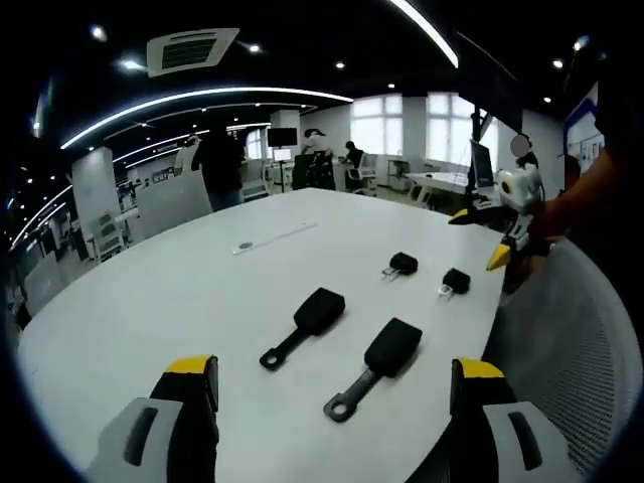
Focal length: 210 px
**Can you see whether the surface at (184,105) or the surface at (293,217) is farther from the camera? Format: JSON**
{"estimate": "surface at (184,105)"}

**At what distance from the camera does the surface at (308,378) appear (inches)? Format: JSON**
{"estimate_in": 9.0}

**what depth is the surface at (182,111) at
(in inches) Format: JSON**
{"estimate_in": 126.2}

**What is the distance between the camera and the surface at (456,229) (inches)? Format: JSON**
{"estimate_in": 24.3}

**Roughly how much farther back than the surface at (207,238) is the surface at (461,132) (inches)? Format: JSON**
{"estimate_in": 104.1}

